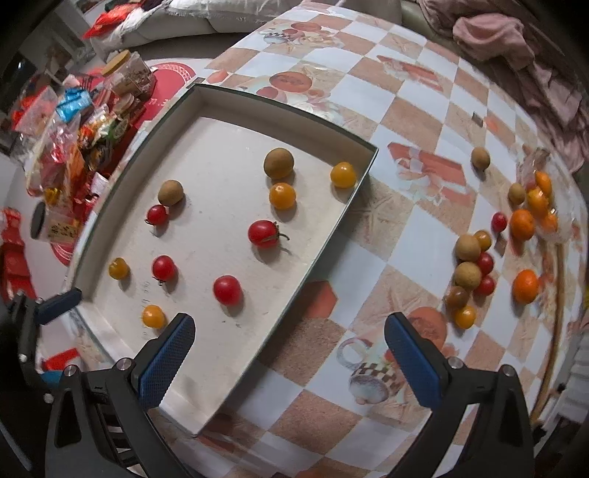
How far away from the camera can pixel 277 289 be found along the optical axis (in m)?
0.177

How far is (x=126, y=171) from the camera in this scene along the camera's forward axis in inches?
6.98

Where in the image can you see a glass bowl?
[541,198]

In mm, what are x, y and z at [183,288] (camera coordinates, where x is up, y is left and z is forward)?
(-32, 92, 181)

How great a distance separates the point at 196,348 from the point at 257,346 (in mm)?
55

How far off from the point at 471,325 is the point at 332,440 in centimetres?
16.5

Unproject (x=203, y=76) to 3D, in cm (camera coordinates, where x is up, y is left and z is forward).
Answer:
(24.2, 11.8, 22.7)

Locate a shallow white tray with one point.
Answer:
[342, 217]

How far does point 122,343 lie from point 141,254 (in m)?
0.102

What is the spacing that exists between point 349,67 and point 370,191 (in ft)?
0.594

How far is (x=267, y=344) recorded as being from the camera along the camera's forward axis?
0.174 metres

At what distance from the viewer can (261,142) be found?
197mm

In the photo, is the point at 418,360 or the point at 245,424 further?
the point at 245,424

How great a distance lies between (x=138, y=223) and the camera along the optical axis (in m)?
0.196

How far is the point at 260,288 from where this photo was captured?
178 mm

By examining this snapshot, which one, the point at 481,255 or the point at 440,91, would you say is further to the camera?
the point at 440,91

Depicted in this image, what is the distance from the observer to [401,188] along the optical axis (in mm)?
182

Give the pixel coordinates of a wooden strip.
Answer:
(555, 324)

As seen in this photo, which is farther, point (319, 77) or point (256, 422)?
point (319, 77)

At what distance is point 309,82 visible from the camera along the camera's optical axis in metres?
0.208
